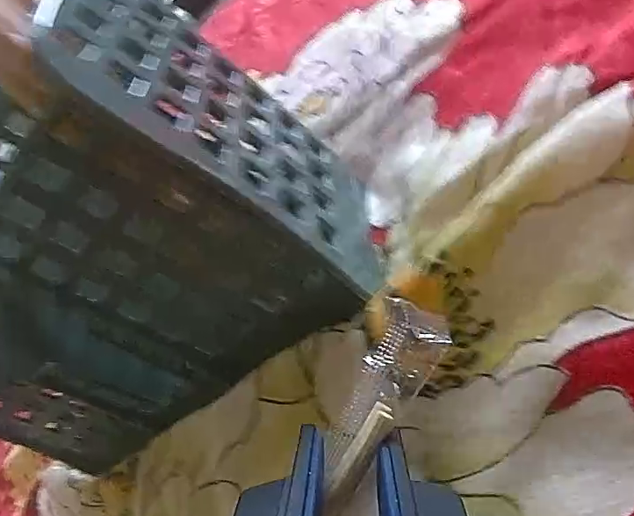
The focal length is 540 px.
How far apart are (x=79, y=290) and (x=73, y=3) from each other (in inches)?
2.98

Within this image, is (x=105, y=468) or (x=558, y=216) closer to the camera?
(x=558, y=216)

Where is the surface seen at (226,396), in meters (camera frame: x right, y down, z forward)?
(-0.029, 0.043, 0.165)

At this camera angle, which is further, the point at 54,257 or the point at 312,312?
the point at 312,312

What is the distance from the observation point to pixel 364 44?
235mm

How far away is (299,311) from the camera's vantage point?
0.497 feet

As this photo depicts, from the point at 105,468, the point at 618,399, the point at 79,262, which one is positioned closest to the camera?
the point at 618,399

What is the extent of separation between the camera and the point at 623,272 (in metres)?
0.099

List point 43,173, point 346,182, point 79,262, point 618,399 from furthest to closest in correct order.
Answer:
point 346,182
point 79,262
point 43,173
point 618,399

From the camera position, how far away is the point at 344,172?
0.194 m

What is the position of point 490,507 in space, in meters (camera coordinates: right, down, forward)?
(0.036, 0.051, 0.099)

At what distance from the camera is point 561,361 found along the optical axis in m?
0.102

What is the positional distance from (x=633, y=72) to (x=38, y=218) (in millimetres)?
156

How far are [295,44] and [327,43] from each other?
0.037m

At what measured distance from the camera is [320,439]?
113mm

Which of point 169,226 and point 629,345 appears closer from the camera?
point 629,345

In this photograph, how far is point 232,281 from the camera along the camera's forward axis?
0.468 feet

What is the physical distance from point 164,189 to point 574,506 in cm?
10.9

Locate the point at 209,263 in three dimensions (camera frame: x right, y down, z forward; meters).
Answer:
(-0.028, 0.001, 0.137)

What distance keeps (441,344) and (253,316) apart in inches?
2.36

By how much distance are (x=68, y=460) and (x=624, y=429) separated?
0.726 ft

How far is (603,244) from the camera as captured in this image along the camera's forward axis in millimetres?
104

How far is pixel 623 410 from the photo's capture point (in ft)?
0.288
